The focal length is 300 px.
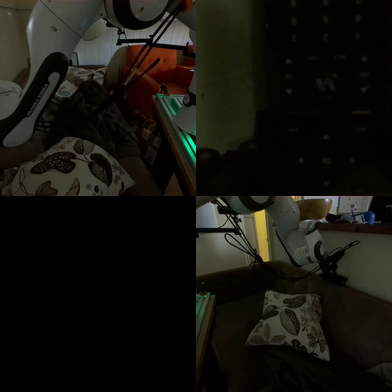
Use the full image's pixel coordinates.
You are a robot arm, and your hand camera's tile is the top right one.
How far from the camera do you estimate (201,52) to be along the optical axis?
19.2 cm

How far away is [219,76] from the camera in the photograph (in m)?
0.209

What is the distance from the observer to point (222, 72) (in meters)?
0.211

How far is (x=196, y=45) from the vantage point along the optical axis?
0.188 metres

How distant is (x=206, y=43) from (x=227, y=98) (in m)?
0.045

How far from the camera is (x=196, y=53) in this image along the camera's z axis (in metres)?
0.189

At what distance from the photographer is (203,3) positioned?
18.8 cm

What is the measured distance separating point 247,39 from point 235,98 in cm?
4.6

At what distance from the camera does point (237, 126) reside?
232mm

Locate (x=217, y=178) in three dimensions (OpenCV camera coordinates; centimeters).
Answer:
(-2.8, 2.9, 10.7)

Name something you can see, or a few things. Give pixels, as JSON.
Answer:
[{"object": "remote", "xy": [326, 48]}]

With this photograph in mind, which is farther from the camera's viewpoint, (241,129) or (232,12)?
(241,129)

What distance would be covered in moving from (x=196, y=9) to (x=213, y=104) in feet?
0.215

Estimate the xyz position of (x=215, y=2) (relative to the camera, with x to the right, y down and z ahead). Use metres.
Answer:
(-0.053, -0.064, 0.195)

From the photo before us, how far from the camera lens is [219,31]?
0.202 meters

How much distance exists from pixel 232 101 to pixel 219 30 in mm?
54
